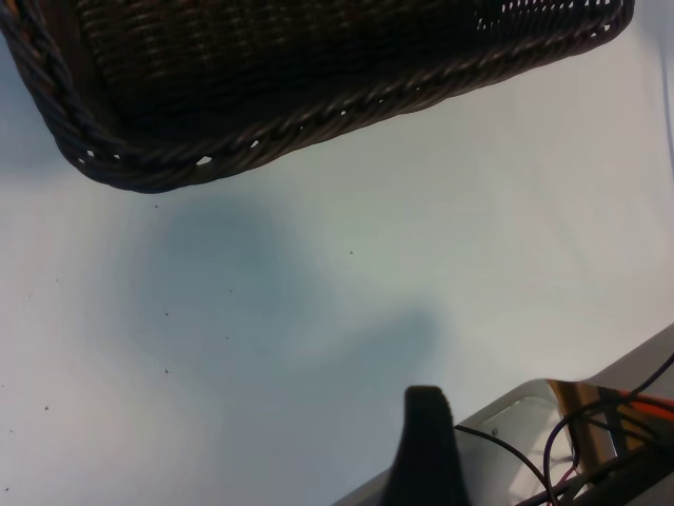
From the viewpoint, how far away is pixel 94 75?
26.7 centimetres

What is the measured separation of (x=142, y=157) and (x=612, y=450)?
15.69 inches

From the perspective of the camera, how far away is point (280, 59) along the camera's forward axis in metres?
0.310

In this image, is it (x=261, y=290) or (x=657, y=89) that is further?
(x=657, y=89)

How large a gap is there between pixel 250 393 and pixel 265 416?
0.017 metres

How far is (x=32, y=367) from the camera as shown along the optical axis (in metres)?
0.269

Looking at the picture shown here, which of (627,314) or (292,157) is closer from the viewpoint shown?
(292,157)

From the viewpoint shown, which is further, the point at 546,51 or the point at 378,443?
the point at 378,443

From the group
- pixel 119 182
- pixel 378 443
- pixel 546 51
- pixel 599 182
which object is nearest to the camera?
pixel 119 182

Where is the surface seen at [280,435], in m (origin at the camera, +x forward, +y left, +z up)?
(0.318, 0.037, -0.115)

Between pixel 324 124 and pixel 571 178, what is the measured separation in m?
0.245

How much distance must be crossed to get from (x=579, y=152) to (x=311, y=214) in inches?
8.67

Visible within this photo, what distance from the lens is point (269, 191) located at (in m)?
0.318

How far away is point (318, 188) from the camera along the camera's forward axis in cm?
33.0

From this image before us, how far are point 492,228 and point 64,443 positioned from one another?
0.286 meters

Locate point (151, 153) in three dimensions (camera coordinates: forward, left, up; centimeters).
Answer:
(21.5, 7.6, 3.3)

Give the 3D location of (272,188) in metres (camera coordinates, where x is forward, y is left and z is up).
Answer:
(0.318, 0.042, 0.029)

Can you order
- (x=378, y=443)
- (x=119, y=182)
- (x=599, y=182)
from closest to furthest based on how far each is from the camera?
(x=119, y=182)
(x=378, y=443)
(x=599, y=182)

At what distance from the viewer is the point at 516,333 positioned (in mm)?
387

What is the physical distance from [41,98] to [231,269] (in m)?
0.135

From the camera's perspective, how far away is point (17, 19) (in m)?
0.196

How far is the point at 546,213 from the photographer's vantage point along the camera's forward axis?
0.399 meters

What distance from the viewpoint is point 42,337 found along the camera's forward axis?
0.271 metres
